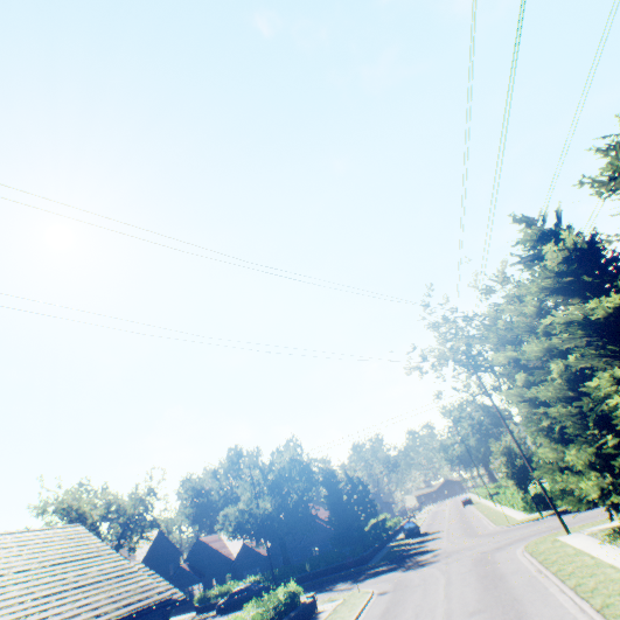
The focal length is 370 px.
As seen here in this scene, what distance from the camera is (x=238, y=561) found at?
4755cm

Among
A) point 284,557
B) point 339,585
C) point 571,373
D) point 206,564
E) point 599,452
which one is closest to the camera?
point 599,452

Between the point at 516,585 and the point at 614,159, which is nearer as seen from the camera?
the point at 614,159

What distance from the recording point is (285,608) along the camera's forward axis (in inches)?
785

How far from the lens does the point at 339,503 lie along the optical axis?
4129cm

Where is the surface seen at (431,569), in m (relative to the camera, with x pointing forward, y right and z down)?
(24.29, 7.67, 16.74)

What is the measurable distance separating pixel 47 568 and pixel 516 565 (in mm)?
21419

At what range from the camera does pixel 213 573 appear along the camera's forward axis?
48.9 metres

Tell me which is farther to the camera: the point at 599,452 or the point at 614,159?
the point at 599,452

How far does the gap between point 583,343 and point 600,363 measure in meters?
0.80

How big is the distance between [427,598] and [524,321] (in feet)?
45.8

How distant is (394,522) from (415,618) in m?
53.6

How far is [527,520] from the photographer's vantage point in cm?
3126

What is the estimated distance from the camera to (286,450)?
41190 mm

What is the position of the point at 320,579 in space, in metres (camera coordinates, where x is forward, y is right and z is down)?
(35.04, 0.81, 25.66)

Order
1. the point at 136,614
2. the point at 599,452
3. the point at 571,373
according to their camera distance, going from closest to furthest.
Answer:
1. the point at 136,614
2. the point at 599,452
3. the point at 571,373

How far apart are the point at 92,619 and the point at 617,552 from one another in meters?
20.3

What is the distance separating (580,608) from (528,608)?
1.80 metres

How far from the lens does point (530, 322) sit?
19.0 metres

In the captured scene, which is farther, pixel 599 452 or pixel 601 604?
pixel 599 452

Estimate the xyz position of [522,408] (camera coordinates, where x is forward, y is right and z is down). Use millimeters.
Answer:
(21829, 11837, 5599)

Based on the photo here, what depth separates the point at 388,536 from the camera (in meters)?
51.2

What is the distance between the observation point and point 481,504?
6174cm
